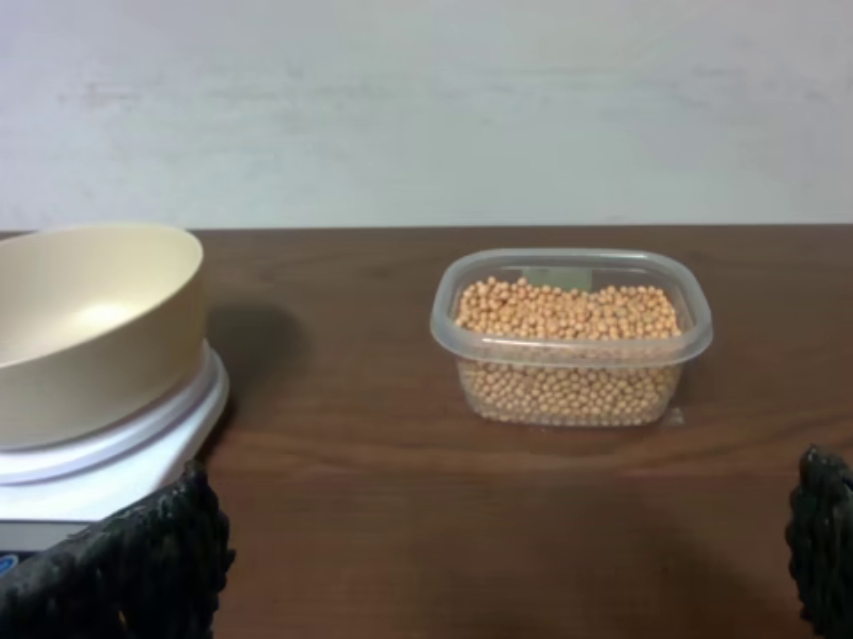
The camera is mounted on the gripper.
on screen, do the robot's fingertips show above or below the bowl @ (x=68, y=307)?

The robot's fingertips appear below the bowl @ (x=68, y=307) in the photo.

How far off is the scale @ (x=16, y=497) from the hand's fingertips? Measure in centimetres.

I estimate 31.6 cm.

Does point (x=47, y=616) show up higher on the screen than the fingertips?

No.

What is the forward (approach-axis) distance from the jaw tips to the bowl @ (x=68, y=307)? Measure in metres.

Estimated 0.270 m.

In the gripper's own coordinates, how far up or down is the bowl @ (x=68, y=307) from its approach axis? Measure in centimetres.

Shift 8.0 cm down.

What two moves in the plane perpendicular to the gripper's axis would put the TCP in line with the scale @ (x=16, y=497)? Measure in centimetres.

You'd move 24.4 cm left and 13.3 cm down.

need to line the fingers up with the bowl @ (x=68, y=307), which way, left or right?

For the bowl @ (x=68, y=307), it's left.

